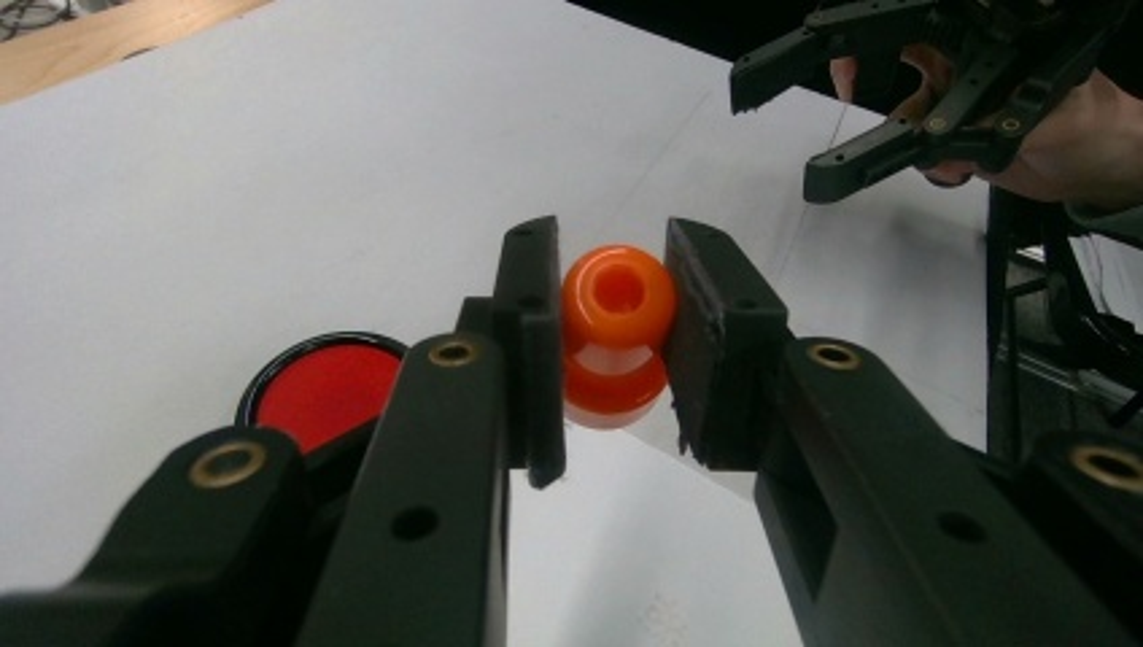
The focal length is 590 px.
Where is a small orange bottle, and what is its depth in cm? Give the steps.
Position in the image: (615, 292)
Endpoints: (618, 246), (618, 427)
Apparent size = 427 - 246 = 181 px
Actual size ≈ 3.5 cm
Distance = focal length · actual size / apparent size = 590 · 3.5 / 181 = 11.4 cm
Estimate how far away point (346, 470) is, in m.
0.08
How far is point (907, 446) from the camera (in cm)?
6.2
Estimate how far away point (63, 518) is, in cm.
18.1
